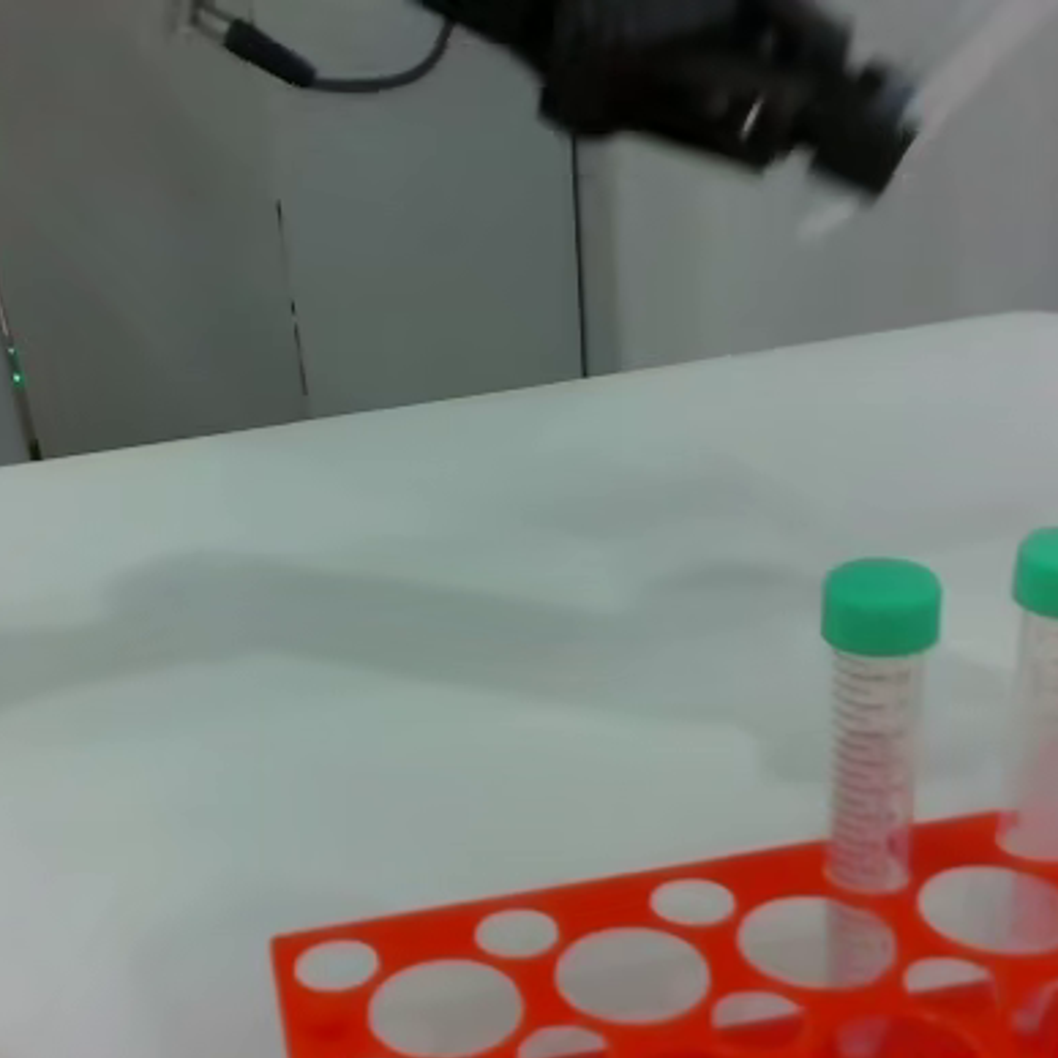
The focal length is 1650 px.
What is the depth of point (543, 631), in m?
0.575
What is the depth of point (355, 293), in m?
1.799
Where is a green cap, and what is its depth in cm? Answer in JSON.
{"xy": [879, 601], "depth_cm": 30.5}
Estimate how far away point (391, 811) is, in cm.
48.6
